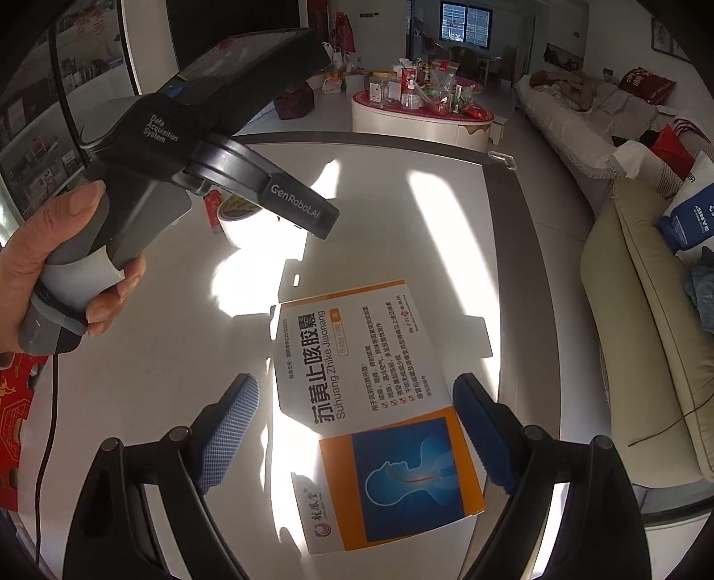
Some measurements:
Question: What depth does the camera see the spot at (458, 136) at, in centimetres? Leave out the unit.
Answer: 103.2

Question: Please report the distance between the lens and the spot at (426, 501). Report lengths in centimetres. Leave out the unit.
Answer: 8.9

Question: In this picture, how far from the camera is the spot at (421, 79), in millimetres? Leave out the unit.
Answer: 958

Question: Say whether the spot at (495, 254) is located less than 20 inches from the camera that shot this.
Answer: yes

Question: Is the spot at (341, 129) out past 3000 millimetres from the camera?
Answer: no

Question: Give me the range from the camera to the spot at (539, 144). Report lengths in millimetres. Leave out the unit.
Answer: 1725

